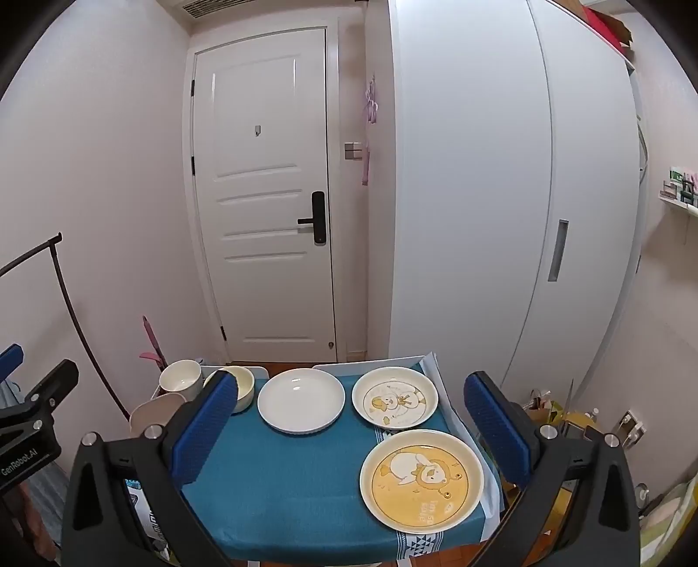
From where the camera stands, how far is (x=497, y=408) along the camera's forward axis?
82 millimetres

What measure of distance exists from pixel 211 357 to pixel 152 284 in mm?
763

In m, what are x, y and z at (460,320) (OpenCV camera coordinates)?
(0.337, 0.071, 0.782)

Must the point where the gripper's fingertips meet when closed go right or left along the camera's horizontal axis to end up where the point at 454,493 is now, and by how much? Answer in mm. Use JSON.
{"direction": "right", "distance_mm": 177}

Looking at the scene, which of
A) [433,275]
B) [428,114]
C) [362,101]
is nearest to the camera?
[428,114]

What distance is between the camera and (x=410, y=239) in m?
0.641

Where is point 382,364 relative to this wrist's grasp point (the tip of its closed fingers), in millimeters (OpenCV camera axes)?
(76, 131, 526)

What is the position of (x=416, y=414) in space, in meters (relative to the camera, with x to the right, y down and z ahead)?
(0.140, 0.250, 0.527)

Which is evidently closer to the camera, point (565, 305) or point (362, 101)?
point (565, 305)

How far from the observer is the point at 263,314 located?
1691 millimetres

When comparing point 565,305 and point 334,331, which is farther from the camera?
point 334,331

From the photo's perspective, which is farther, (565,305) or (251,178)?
(251,178)

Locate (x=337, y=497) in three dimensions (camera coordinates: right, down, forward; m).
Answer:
(-0.025, 0.336, 0.361)

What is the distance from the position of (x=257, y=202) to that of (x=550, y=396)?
1.866 m

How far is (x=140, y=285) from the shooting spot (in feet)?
3.126

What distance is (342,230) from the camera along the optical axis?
1.450 m

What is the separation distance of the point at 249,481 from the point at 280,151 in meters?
1.405

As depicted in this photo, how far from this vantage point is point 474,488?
341 mm

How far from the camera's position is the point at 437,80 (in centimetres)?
41.9

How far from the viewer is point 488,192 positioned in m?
0.575

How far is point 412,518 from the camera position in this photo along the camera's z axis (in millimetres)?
314

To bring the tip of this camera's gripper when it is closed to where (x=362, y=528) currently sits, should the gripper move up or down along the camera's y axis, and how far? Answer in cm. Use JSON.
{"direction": "down", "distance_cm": 32.4}

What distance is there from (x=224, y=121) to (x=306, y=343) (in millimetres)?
1507

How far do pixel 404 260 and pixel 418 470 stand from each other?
487mm

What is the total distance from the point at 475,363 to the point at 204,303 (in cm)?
160.9

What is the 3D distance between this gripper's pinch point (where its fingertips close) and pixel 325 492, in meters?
0.383

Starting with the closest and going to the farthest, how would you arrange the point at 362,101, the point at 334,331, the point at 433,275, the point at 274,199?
1. the point at 433,275
2. the point at 362,101
3. the point at 274,199
4. the point at 334,331
